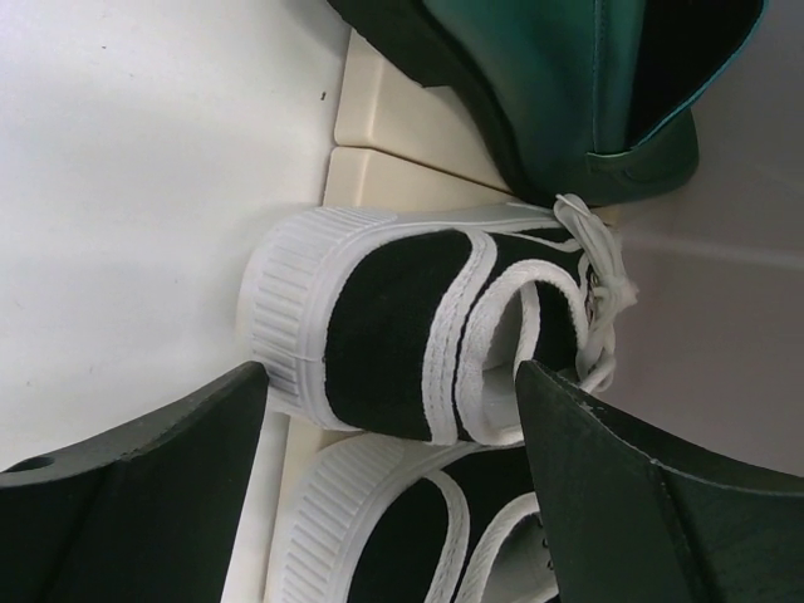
### In a frame centered on the green shoe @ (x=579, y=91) with image x pointing right, is the x coordinate of the black-and-white sneaker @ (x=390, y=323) negative or positive?
1: positive 2: negative
2

### Taking min over x of the image's centre point and the green shoe, which would be picked, the centre or the object?
1: the centre 2: the object
1

### Which of the black-and-white sneaker or the green shoe leaves more empty space between itself and the top of the image?
1: the green shoe 2: the black-and-white sneaker
2

### If your eyes travel up the frame, which of the green shoe or the black-and-white sneaker is the final one they meet?
1: the green shoe 2: the black-and-white sneaker
1

